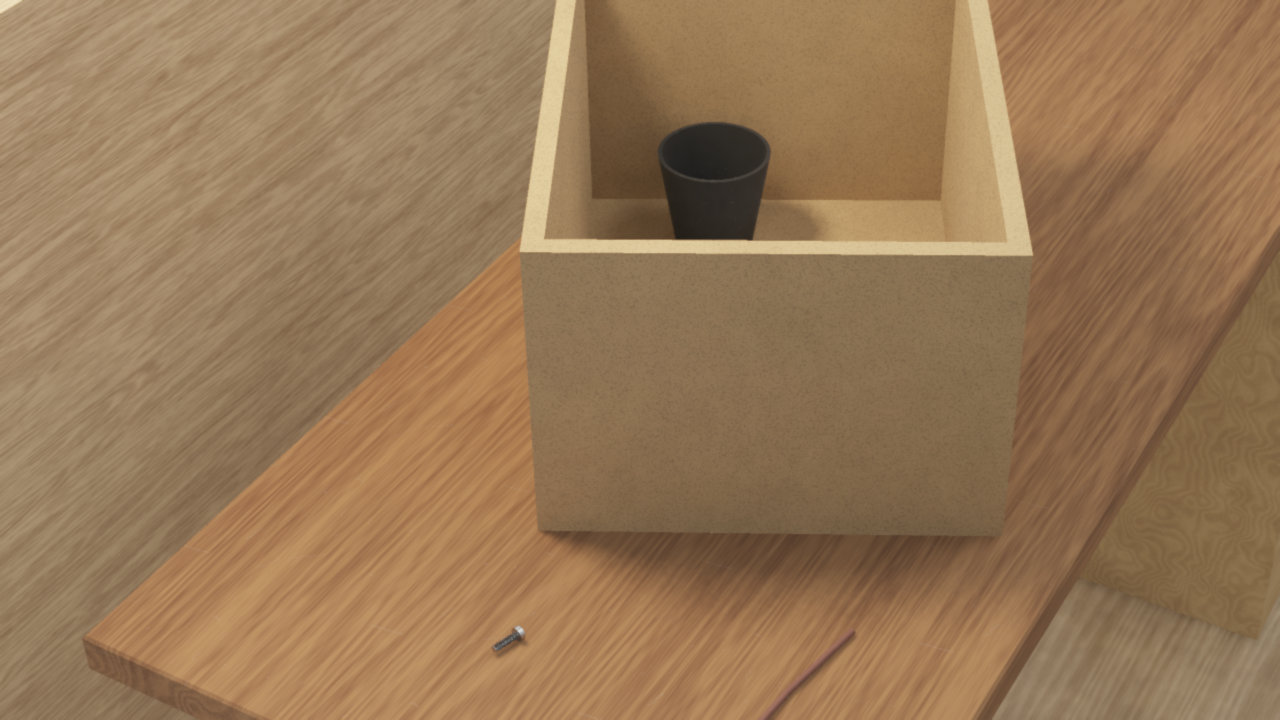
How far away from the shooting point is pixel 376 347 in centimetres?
195.2

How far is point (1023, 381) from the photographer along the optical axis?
1.535m

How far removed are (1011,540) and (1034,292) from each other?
0.276m

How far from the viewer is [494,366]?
5.121ft

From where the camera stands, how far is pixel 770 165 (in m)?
1.700

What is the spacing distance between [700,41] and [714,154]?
0.090m

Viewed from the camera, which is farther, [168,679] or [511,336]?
[511,336]

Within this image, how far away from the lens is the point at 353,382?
1935 mm

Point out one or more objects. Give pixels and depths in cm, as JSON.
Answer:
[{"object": "bolt", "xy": [510, 638], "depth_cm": 133.4}]

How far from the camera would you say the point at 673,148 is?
5.426 ft

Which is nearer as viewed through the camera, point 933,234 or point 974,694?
point 974,694

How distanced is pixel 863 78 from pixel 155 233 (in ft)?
1.780

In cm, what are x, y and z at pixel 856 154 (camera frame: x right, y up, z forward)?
(16.7, 15.9, 169.1)

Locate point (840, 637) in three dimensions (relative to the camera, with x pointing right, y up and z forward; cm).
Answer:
(12.2, -16.9, 133.3)

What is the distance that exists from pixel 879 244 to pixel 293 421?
738 millimetres

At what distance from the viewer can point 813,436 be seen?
1.364m

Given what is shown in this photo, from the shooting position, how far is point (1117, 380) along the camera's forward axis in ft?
5.033
